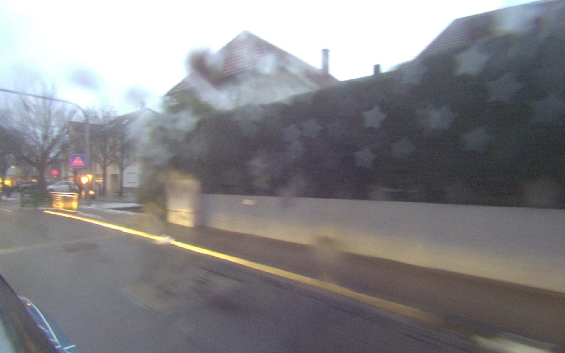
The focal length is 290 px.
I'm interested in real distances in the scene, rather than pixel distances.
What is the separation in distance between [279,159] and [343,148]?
65.7 inches

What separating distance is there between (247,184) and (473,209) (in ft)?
15.8

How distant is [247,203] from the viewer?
7.37 meters

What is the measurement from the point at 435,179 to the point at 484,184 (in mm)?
603

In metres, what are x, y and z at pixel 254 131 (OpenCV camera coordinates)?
(-0.57, -1.01, 6.96)

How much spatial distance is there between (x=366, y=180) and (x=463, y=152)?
61.8 inches

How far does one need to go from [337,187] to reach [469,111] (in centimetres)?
242

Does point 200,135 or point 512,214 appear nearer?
point 512,214

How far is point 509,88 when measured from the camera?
11.8 feet

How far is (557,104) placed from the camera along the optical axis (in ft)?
10.9

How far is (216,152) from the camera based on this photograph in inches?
315

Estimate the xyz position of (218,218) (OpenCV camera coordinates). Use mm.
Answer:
(-1684, 1182, 8251)

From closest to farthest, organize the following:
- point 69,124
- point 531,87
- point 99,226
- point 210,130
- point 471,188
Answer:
point 531,87, point 471,188, point 210,130, point 99,226, point 69,124

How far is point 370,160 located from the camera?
5.07 meters

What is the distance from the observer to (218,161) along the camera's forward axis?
7977 mm

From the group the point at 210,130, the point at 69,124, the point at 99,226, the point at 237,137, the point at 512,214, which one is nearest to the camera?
the point at 512,214

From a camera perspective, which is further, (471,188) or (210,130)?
(210,130)

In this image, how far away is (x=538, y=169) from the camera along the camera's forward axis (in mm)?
3504

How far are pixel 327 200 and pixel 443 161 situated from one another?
217 cm

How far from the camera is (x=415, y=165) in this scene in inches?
180

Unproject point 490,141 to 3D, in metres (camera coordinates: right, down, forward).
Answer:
(2.75, -0.43, 3.79)

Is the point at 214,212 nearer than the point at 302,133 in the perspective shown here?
No

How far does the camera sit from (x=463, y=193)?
410cm
